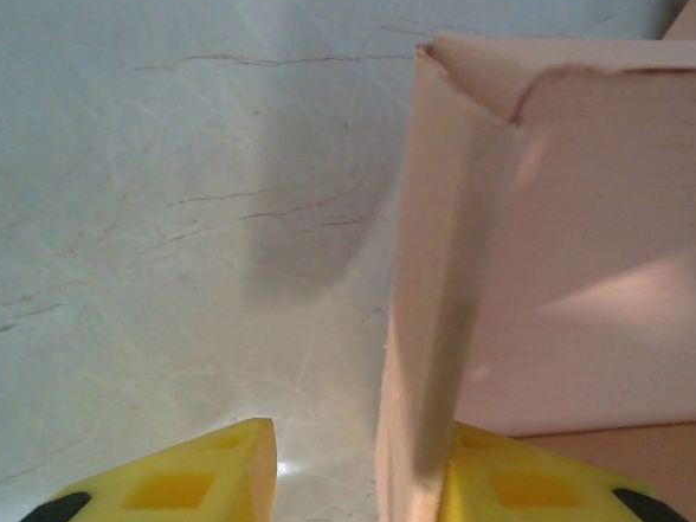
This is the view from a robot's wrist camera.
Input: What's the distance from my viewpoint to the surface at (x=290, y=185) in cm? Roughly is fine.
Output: 10 cm
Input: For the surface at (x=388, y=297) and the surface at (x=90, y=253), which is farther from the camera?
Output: the surface at (x=388, y=297)
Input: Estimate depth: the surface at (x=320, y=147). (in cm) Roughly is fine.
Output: 11 cm
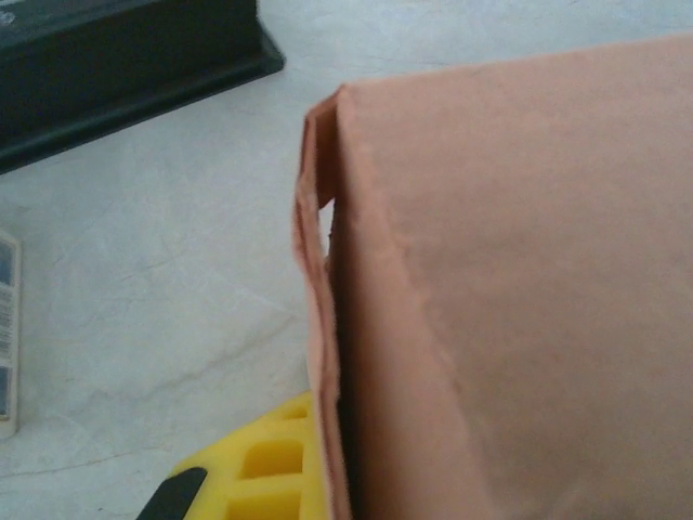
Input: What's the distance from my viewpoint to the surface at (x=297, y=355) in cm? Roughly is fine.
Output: 13 cm
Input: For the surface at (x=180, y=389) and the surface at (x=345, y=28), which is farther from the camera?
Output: the surface at (x=345, y=28)
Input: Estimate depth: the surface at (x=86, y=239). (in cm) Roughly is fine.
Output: 14 cm
